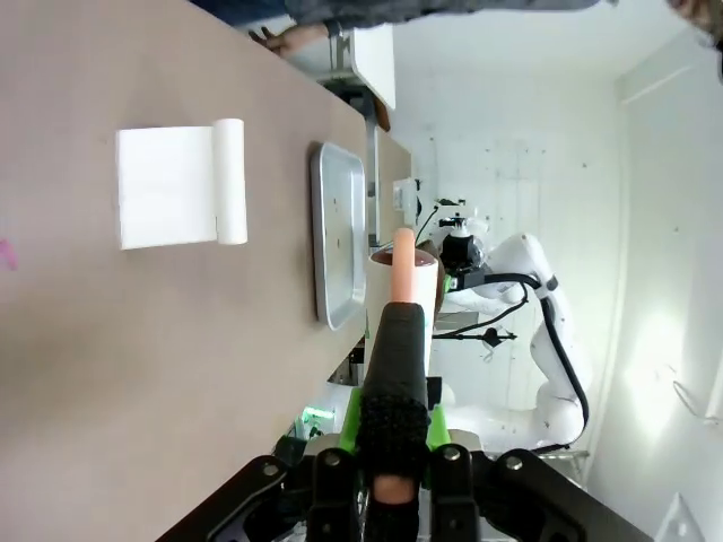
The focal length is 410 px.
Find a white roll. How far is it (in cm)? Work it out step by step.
Pixel: (229, 180)
Edges: (214, 182), (245, 181)
Apparent size = sqrt((245 - 214)^2 + (182 - 181)^2) = 31 px
Physical size: about 2.6 cm
Depth = focal length * physical size / apparent size = 410 * 2.6 / 31 = 34.4 cm
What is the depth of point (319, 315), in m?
0.749
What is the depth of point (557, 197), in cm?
342.9
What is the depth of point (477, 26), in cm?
264.6
